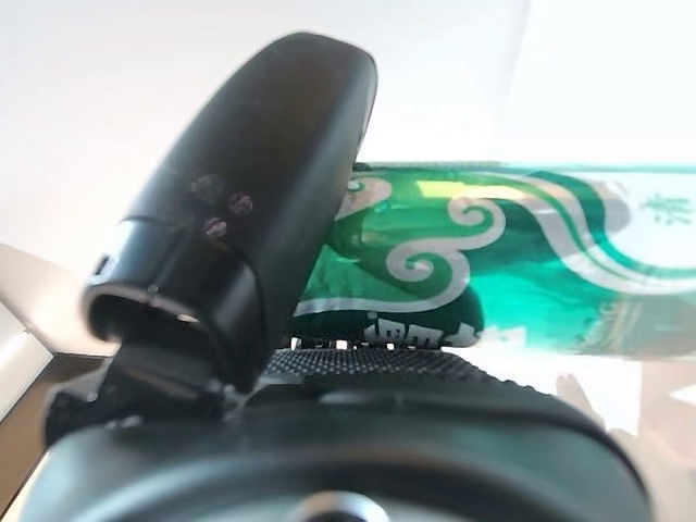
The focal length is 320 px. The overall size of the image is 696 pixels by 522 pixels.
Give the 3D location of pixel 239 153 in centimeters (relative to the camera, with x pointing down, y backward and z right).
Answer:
(-2.0, -6.0, -1.5)

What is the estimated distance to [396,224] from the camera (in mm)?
86

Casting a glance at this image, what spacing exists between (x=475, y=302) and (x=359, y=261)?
1.33 inches

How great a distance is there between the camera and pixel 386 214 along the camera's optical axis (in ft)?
0.284

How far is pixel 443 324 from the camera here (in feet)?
0.298

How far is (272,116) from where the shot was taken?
0.215ft

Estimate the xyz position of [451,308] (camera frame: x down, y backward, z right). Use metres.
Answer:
(0.013, -0.090, 0.035)

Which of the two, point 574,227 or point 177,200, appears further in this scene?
point 574,227

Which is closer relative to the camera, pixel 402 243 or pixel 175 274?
pixel 175 274

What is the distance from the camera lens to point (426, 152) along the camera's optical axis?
12.16 inches

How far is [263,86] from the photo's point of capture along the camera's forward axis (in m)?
0.069

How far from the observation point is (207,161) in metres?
0.059

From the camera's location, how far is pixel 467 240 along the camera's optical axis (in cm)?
8.6

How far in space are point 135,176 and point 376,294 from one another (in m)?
0.385

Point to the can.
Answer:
(489, 262)

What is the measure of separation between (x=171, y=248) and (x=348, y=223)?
46 millimetres

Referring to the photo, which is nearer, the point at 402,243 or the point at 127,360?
the point at 127,360

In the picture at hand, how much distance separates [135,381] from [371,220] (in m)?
0.062
